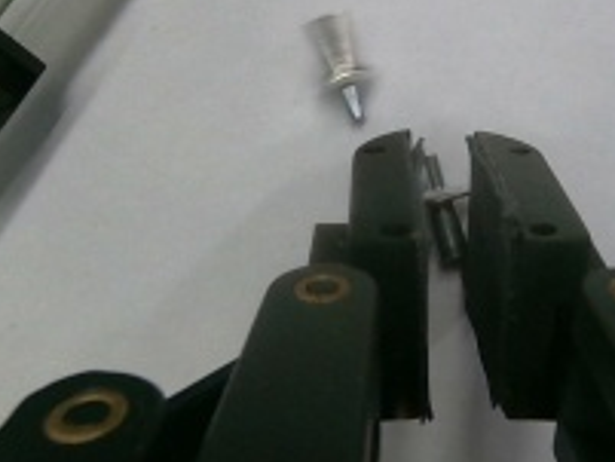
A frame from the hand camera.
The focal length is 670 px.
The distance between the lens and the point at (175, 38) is 0.12 meters.
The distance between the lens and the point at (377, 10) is 0.11 meters.
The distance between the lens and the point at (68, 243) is 0.11 meters.
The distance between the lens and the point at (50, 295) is 0.11 meters.
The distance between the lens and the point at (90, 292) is 0.11 meters.
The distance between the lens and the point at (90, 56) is 0.12 meters.
